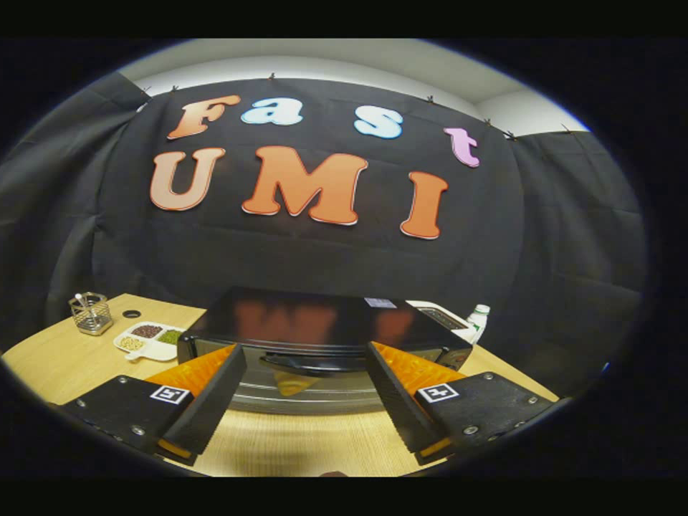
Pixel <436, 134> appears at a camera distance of 75.7 cm.
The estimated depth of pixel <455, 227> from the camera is 81.3 cm.
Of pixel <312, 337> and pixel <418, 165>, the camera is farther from pixel <418, 165>.
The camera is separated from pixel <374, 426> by 26.7 cm.
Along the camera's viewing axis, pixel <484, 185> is 80.9 cm out.
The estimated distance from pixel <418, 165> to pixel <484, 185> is 32.7 cm.
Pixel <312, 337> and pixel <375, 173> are 67.3 cm apart.
